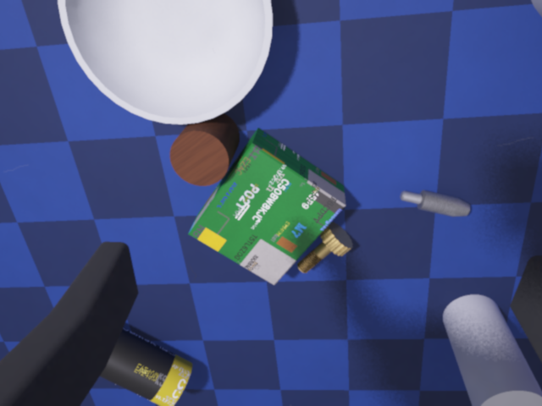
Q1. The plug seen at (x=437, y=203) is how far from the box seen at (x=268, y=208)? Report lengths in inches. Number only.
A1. 3.5

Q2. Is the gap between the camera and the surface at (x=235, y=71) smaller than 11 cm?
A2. no

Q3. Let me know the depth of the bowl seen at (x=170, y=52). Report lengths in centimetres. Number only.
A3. 21.4

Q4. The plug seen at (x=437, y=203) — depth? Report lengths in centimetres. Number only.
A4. 23.1

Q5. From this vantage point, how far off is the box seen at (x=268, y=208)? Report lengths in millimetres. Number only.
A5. 225

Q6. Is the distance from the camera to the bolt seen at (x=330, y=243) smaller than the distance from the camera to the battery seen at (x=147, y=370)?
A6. yes

